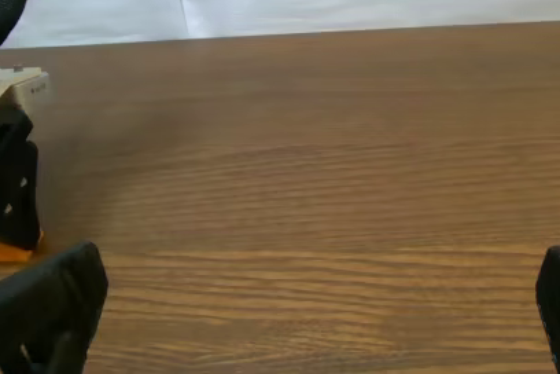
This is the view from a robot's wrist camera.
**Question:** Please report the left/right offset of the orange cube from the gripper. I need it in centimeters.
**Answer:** left 22.4 centimetres

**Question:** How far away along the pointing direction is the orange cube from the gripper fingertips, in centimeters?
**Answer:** 16.2 centimetres

